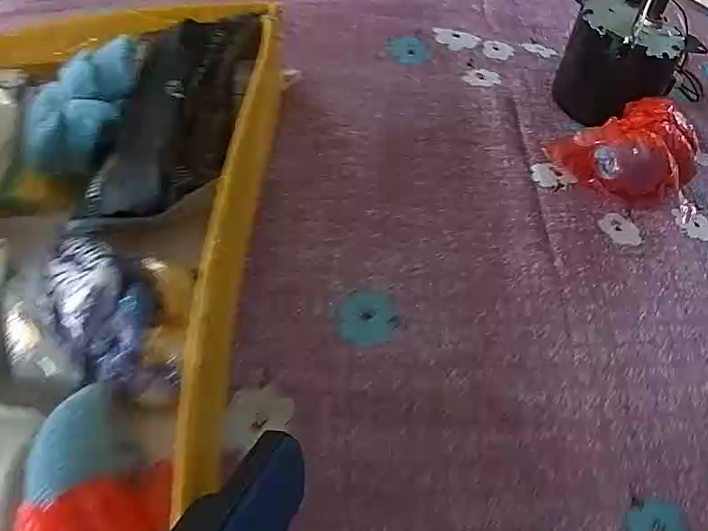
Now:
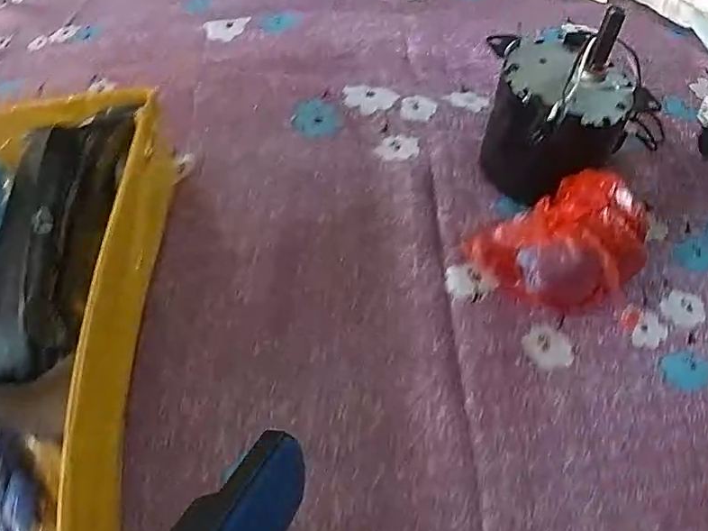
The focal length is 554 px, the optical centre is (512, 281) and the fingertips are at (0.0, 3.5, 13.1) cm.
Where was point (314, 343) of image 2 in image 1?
[420, 213]
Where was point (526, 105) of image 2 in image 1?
[602, 36]
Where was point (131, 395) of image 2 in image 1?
[251, 242]
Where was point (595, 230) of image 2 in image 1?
[660, 135]
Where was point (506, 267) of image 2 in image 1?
[583, 165]
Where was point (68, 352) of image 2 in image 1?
[201, 186]
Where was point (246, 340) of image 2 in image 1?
[358, 208]
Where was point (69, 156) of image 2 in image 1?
[196, 47]
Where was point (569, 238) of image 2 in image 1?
[639, 138]
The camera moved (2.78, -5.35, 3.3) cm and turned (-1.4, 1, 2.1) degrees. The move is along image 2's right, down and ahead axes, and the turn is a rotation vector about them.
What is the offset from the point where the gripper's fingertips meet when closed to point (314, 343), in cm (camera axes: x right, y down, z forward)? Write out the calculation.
Match in image 1: (420, 213)
Lens distortion: small
Without the rotation = (420, 213) rotated by (1.4, -1, -2.1) degrees = (407, 203)
Shift in y = 203 − 343 = -140 px
Pixels from centre = 203 − 281 = -78 px
Depth = (focal length × move down − pixels from centre × move ahead) / shift = (554 × (-5.35) − (-78) × 3.3) / (-140) = (-2963.9 − (-257.4)) / (-140) = -2706.5 / (-140) = 19.3 cm
Right of the camera ≈ -7.2 cm
Down from the camera ≈ 2.3 cm
From the fingertips = (right, down, depth) − fingertips = (-7.2, 2.3, 19.3) − (0.0, 3.5, 13.1) = (-7.2, -1.2, 6.2) cm
Between the fingers? no
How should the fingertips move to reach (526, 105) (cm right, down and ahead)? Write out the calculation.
Match in image 1: (602, 36)
Lens distortion: too large to triangulate
Estimated depth ≈ 20.7 cm
Right of the camera ≈ 0.5 cm
Down from the camera ≈ -6.8 cm
From the fingertips = (right, down, depth) − fingertips = (0.5, -6.8, 20.7) − (0.0, 3.5, 13.1) = (0.5, -10.3, 7.6) cm
Between the fingers? no
